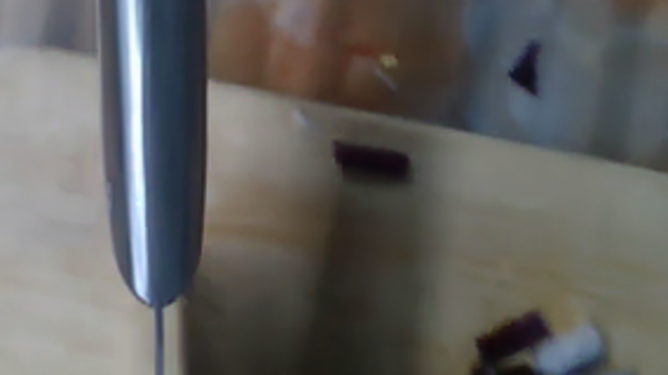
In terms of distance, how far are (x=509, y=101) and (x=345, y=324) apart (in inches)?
3.13

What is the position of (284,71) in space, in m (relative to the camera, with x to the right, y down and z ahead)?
(-0.014, -0.033, 0.305)

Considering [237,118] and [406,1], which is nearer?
[237,118]

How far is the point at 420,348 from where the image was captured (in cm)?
28.9

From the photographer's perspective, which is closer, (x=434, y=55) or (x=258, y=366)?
(x=258, y=366)

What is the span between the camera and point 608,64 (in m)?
0.312

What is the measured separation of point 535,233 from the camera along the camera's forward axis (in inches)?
11.49

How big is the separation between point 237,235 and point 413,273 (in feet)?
0.157

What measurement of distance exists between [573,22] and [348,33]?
6.3 centimetres

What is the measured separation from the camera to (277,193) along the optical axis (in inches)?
11.26

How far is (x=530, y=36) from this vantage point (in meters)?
0.311

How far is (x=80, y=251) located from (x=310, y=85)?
0.081 m

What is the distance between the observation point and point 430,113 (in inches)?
12.11

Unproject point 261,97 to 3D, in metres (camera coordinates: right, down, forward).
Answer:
(-0.020, -0.025, 0.287)

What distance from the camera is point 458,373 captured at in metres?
0.290

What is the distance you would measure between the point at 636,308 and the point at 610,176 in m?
0.035

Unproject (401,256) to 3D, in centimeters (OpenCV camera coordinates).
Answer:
(1.8, 1.8, 28.9)

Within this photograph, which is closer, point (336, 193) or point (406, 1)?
point (336, 193)

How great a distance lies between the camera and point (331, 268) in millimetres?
287

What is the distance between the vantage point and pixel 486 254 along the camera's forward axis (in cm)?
29.1

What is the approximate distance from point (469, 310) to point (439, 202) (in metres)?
0.030
